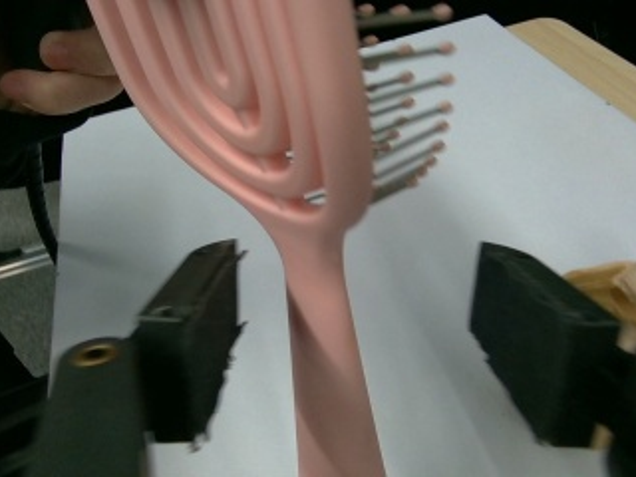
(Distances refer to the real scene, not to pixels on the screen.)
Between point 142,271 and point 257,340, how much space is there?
114mm

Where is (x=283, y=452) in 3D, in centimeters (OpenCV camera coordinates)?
(-2.0, 12.0, 24.1)

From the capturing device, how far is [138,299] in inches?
12.42

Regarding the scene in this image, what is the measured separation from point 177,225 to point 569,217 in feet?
0.999

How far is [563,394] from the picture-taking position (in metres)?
0.069

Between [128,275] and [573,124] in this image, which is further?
[573,124]

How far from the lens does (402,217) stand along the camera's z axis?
33.8 cm

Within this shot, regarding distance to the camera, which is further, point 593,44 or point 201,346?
point 593,44

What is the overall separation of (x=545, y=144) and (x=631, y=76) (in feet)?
0.489

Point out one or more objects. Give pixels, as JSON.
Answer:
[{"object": "handle", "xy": [324, 396]}]

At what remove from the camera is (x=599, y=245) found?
302 millimetres

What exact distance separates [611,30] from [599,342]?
1472 mm

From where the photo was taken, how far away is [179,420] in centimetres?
6.9

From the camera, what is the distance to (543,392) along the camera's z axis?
73 mm

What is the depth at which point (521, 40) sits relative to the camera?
478mm

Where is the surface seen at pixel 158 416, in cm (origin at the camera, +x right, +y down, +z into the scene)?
(-2.6, 2.9, 7.0)

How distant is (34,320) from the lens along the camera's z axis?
3.597 feet

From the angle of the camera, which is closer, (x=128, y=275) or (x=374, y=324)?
(x=374, y=324)
